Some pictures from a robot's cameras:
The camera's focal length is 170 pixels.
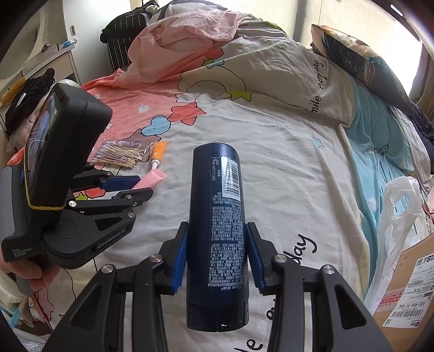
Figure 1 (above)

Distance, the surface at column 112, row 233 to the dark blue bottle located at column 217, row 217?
around 8 centimetres

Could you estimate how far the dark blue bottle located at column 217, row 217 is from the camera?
around 10 centimetres

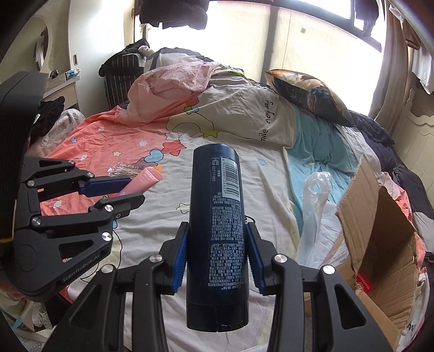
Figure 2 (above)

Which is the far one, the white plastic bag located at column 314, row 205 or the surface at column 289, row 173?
the surface at column 289, row 173

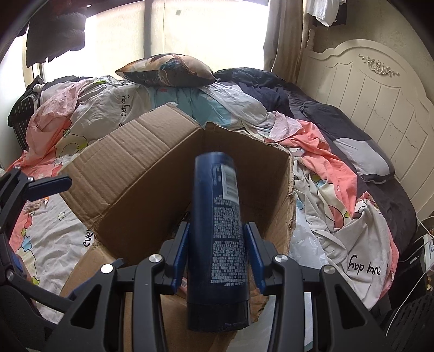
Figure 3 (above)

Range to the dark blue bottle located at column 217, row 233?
around 10 centimetres

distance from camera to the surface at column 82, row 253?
around 24 centimetres

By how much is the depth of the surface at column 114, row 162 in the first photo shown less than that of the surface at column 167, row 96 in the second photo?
32 centimetres

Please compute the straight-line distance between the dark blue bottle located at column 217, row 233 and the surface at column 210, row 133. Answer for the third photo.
around 22 centimetres

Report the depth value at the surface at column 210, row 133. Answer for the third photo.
around 28 centimetres

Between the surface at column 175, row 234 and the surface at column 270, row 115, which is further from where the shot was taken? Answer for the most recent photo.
the surface at column 270, row 115

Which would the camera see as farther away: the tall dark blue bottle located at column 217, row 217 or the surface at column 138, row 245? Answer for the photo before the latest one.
the surface at column 138, row 245

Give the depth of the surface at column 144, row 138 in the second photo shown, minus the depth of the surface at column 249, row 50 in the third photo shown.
-49 centimetres

